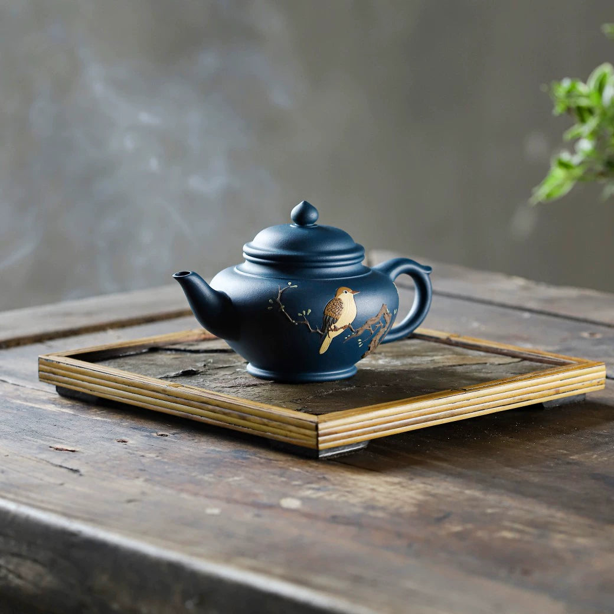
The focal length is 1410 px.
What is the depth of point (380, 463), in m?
0.72
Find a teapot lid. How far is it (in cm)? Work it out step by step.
Pixel: (303, 243)
Opposite edges: (245, 243), (363, 248)
Size in the image = √((363 − 245)² + (248 − 243)²) = 118 px
Physical size ≈ 6.8 cm
Depth = focal length × physical size ÷ size in the image = 1410 × 6.8 ÷ 118 = 81.3 cm
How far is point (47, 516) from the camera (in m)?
0.65
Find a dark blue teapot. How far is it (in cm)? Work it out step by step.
Pixel: (305, 302)
Opposite edges: (189, 302), (430, 298)
Size in the image = √((430 − 189)² + (302 − 298)²) = 241 px
Physical size ≈ 13.8 cm
Depth = focal length × physical size ÷ size in the image = 1410 × 13.8 ÷ 241 = 80.7 cm
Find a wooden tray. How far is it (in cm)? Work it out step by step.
Pixel: (322, 405)
Opposite edges: (39, 375), (601, 384)
Size in the image = √((601 − 39)² + (384 − 375)²) = 562 px
Physical size ≈ 32.3 cm
Depth = focal length × physical size ÷ size in the image = 1410 × 32.3 ÷ 562 = 81.0 cm
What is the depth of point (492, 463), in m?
0.73
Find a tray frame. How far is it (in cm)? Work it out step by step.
Pixel: (331, 423)
Opposite edges: (39, 375), (597, 388)
Size in the image = √((597 − 39)² + (388 − 375)²) = 558 px
Physical size ≈ 31.1 cm
Depth = focal length × physical size ÷ size in the image = 1410 × 31.1 ÷ 558 = 78.6 cm
